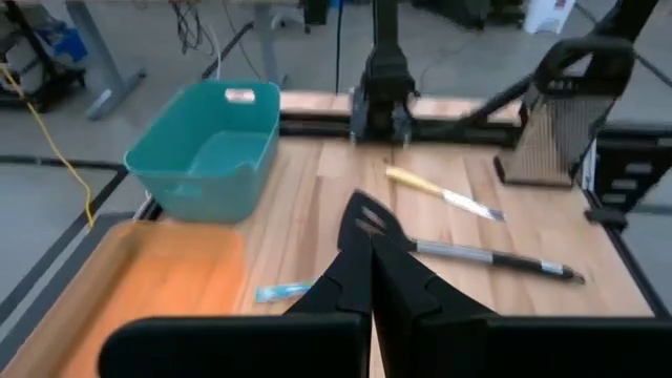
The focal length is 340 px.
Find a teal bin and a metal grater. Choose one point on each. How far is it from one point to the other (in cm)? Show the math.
Teal bin: at (200, 161), depth ≈ 66.1 cm
Metal grater: at (568, 101), depth ≈ 50.0 cm
Offset across the image ≈ 61.6 cm
Depth offset = 66.1 - 50.0 = 16.1 cm
Straight-line distance = √(offset across the image² + depth offset²) = √(61.6² + 16.1²) = 63.7 cm
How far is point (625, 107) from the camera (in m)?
2.341
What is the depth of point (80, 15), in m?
2.162
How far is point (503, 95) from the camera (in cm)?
61.4
